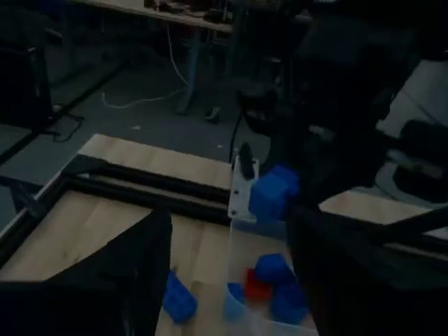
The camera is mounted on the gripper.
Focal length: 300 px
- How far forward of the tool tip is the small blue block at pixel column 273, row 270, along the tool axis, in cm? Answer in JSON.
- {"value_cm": 22.6}
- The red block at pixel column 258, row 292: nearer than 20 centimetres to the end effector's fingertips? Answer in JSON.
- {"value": false}
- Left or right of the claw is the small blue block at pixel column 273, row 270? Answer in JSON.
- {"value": "right"}
